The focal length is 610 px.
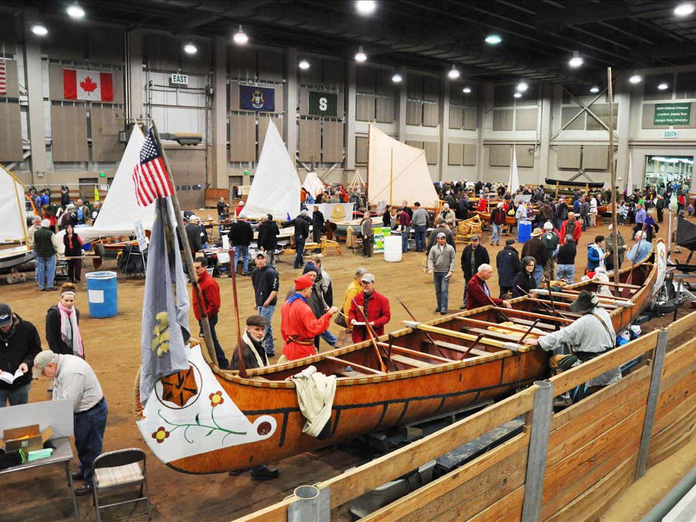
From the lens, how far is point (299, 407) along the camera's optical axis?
561 cm

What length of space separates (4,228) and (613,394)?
48.1ft

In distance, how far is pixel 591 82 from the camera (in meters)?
43.6

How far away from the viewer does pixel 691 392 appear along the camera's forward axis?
734cm

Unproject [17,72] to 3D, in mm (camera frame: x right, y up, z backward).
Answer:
(-15209, 8694, -28255)

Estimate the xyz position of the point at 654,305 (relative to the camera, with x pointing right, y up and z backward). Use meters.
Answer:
(6.60, -0.96, -13.09)

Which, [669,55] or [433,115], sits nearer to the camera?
[669,55]

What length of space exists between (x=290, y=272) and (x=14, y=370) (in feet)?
37.1

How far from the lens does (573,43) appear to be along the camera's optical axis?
3514 centimetres

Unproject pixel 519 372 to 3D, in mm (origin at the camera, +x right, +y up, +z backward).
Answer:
(2101, -1360, -7447)

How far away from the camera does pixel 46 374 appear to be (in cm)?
570

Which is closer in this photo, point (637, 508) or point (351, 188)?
point (637, 508)

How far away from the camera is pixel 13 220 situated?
15165 mm

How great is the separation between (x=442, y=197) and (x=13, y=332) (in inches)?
1233

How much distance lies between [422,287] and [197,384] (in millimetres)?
11343

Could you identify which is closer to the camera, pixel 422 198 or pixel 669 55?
pixel 422 198

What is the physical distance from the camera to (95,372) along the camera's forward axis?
9471 millimetres

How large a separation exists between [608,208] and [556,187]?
29.1ft

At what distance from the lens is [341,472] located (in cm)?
659

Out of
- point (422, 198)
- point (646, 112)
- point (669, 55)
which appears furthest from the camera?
point (646, 112)

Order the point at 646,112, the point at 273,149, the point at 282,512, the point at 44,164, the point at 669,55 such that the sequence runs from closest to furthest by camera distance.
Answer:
the point at 282,512 < the point at 273,149 < the point at 44,164 < the point at 669,55 < the point at 646,112

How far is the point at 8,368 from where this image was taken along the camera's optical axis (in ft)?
21.4

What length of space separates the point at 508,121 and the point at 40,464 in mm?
48575
